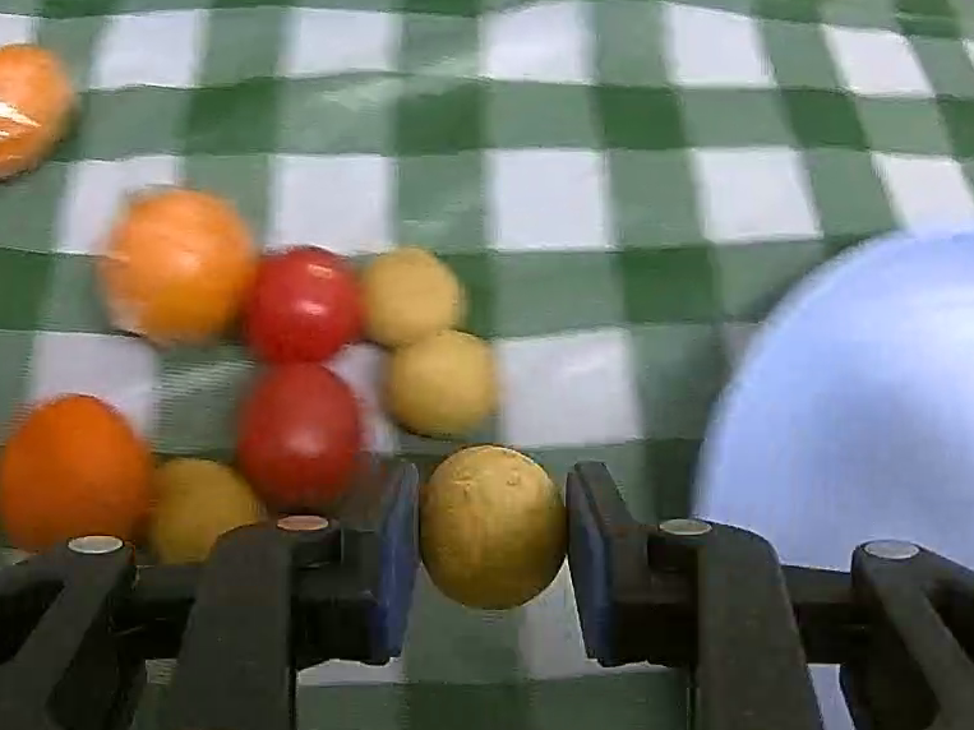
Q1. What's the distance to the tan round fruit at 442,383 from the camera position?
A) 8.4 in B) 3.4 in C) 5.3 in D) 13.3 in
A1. A) 8.4 in

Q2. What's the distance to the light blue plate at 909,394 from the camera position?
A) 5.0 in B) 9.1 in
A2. B) 9.1 in

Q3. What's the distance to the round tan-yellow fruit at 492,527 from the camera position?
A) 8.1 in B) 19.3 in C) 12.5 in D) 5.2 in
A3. D) 5.2 in

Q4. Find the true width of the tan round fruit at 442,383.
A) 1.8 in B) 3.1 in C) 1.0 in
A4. C) 1.0 in

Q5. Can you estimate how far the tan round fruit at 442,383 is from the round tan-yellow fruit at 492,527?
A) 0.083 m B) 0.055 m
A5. A) 0.083 m

